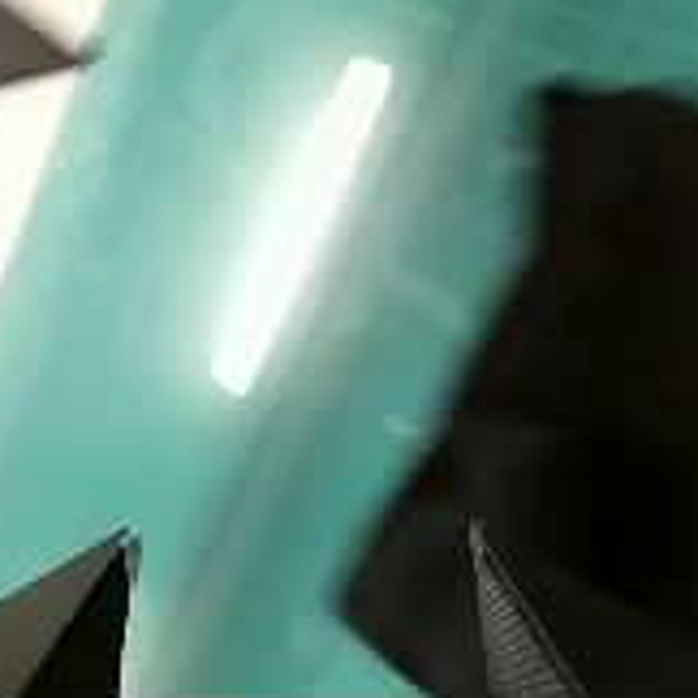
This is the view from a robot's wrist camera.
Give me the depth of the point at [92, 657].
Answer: 13.9 centimetres
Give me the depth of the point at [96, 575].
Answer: 14.1 centimetres
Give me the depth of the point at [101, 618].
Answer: 14.2 centimetres
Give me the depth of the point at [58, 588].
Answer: 13.5 centimetres
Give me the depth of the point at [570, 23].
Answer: 32.1 centimetres
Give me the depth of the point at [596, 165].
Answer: 30.2 centimetres
